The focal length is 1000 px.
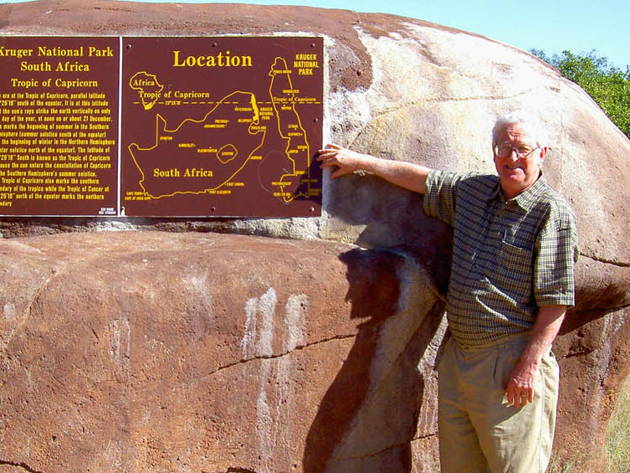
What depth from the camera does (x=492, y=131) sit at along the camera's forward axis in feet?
13.0

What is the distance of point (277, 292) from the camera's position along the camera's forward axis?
3351mm

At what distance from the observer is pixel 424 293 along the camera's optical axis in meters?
3.64

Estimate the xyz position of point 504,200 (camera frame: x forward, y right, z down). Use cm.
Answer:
(342, 63, -12)

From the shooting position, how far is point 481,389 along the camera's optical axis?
337 cm

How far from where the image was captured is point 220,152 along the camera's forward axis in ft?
12.7

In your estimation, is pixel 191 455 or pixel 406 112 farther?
pixel 406 112

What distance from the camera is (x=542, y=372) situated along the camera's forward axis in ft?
11.2

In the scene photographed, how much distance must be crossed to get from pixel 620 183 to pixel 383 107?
3.14 feet

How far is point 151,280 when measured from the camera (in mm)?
3216

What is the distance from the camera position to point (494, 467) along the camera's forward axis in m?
3.39

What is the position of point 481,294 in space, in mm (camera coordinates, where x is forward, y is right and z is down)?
(3356, 547, 192)

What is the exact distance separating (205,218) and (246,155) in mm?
289

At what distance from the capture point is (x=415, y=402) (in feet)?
12.1

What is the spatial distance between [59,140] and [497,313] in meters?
1.78

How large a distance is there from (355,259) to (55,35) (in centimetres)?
150

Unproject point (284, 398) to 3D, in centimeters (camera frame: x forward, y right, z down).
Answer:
(342, -11, 55)

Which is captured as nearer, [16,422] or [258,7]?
[16,422]

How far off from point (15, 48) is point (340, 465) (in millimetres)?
2025

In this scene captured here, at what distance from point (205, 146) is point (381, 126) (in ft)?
2.26

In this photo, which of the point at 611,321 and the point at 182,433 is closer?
the point at 182,433
